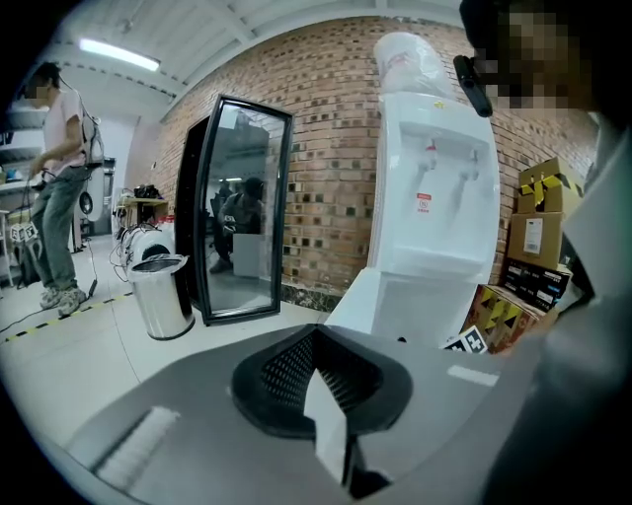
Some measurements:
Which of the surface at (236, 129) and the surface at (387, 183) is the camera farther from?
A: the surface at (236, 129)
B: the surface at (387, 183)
A
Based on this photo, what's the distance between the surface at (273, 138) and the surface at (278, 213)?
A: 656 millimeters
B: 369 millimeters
B
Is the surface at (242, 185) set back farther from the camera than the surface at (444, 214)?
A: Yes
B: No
A
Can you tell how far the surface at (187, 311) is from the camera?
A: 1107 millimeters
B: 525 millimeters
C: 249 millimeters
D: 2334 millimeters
B
